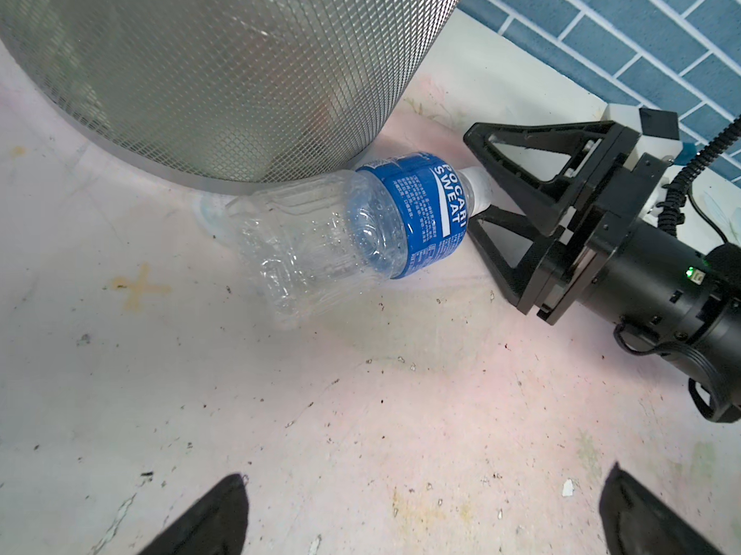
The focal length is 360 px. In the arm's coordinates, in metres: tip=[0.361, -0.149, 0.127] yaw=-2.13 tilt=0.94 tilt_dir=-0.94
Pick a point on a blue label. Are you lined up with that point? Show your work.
Blue label: at (420, 179)
Where the gripper would land if lowered vertically: (316, 461)
Error right in the image: about 0.027 m
Error up in the image: about 0.132 m
Image right, in the arm's axes = (cos(yaw), sin(yaw)) = (cos(-2.13), sin(-2.13)) = (-0.531, -0.848)
Image up, in the arm's axes = (-sin(yaw), cos(yaw)) = (0.848, -0.531)
Move = error right * image right + error up * image up = 0.027 * (-0.531, -0.848) + 0.132 * (0.848, -0.531) = (0.098, -0.093) m
Goal = tip + move = (0.361, -0.149) + (0.098, -0.093) = (0.459, -0.242) m
Length of the move = sqrt(0.098^2 + (-0.093)^2) = 0.135 m
Lined up (within 0.02 m)? 0.135 >= 0.02, so no
